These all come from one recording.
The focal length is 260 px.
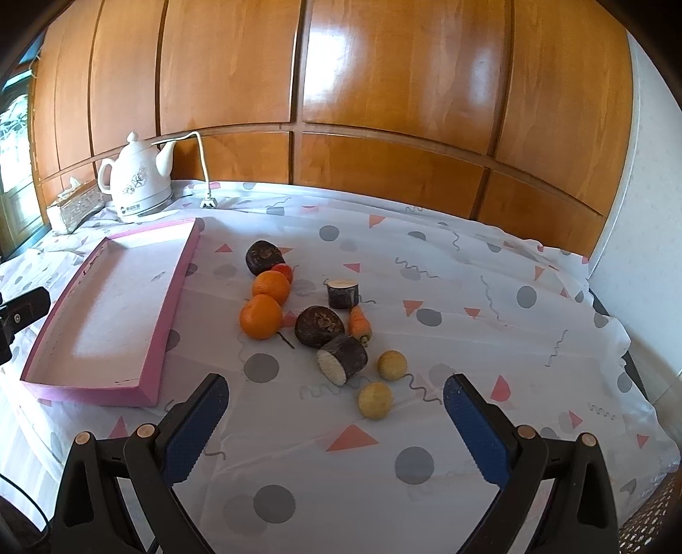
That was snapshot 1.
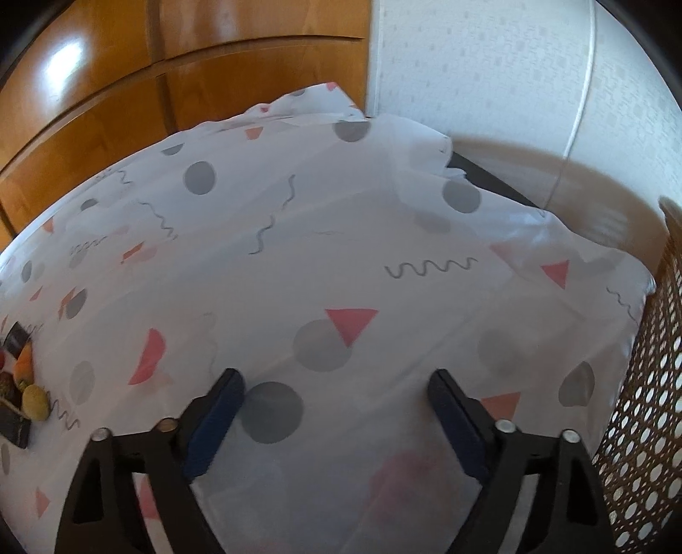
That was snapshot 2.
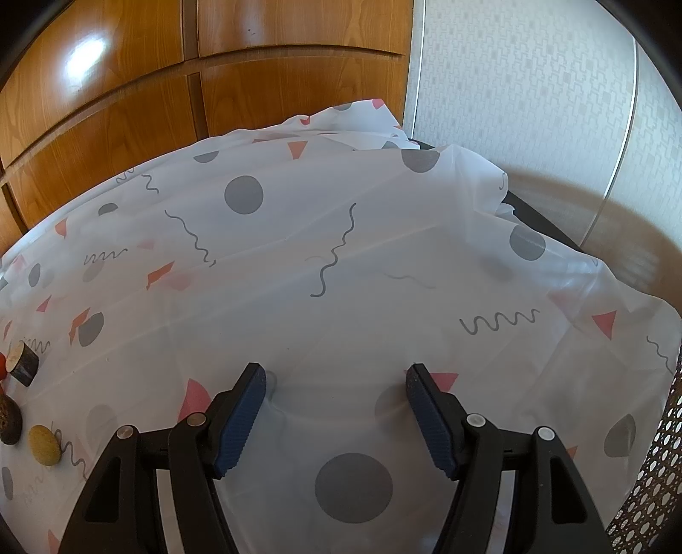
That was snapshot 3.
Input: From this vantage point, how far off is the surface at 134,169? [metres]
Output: 0.270
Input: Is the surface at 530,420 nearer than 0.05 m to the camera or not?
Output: No.
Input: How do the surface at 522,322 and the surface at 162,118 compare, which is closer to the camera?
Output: surface at 522,322
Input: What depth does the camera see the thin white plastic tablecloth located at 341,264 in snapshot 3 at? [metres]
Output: 0.165
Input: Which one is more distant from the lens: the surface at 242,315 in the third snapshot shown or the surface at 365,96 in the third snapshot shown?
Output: surface at 365,96 in the third snapshot shown
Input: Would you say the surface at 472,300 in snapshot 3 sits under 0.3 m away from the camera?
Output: Yes.
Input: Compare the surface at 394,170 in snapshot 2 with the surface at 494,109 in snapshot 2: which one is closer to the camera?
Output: surface at 394,170 in snapshot 2
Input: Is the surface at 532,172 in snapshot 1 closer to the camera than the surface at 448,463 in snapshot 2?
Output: No.
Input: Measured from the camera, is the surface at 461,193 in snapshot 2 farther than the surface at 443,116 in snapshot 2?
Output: No.
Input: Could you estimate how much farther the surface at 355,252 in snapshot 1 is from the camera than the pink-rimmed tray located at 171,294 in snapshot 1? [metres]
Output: 0.140
